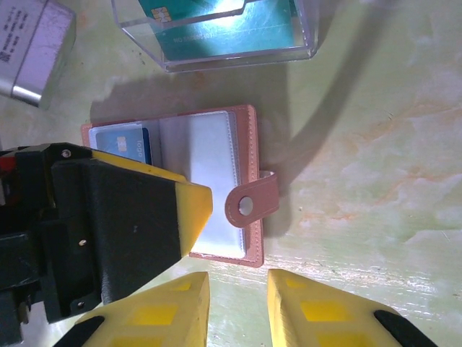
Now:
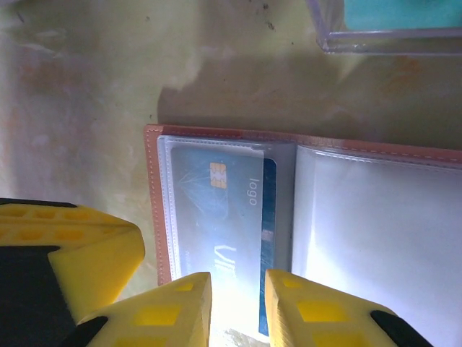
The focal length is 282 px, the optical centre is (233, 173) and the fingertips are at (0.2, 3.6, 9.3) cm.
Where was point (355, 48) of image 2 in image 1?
[179, 69]
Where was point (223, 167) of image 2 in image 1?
[123, 138]
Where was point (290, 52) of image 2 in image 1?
[153, 74]
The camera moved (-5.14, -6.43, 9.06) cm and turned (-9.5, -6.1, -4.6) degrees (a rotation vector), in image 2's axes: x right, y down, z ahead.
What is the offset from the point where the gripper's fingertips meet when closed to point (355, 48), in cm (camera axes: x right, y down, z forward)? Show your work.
Same point in image 1: (179, 69)
Lens distortion: small
Without the rotation = (179, 69) rotated by (9.5, 6.1, 4.6) degrees = (218, 11)
Disparity in x = 218 - 355 = -137 px
Pixels from centre = 218 - 233 = -15 px
Depth = (focal length * move right - pixels from centre * move ahead) / disparity = (282 * (-5.14) - (-15) * 9.06) / (-137) = (-1449.48 - (-135.9)) / (-137) = -1313.58 / (-137) = 9.6 cm
Right of the camera = (x - centre x) * depth / focal length = (355 - 233) * 9.6 / 282 = 4.2 cm
Down from the camera = (y - centre y) * depth / focal length = (48 - 173) * 9.6 / 282 = -4.3 cm
From the fingertips = (right, down, depth) - fingertips = (4.2, -4.3, 9.6) - (0.2, 3.6, 9.3) = (4.0, -7.9, 0.3) cm
Between the fingers? no
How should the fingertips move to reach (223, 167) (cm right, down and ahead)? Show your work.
Same point in image 1: (123, 138)
Lens distortion: small
Without the rotation = (123, 138) rotated by (9.5, 6.1, 4.6) degrees = (158, 84)
Disparity in y = 84 - 167 = -83 px
Pixels from centre = 84 - 173 = -89 px
Depth = (focal length * move down - pixels from centre * move ahead) / disparity = (282 * (-6.43) - (-89) * 9.06) / (-83) = (-1813.26 - (-806.34)) / (-83) = -1006.92 / (-83) = 12.1 cm
Right of the camera = (x - centre x) * depth / focal length = (223 - 233) * 12.1 / 282 = -0.4 cm
Down from the camera = (y - centre y) * depth / focal length = (167 - 173) * 12.1 / 282 = -0.3 cm
From the fingertips = (right, down, depth) - fingertips = (-0.4, -0.3, 12.1) - (0.2, 3.6, 9.3) = (-0.6, -3.9, 2.8) cm
Between the fingers? no
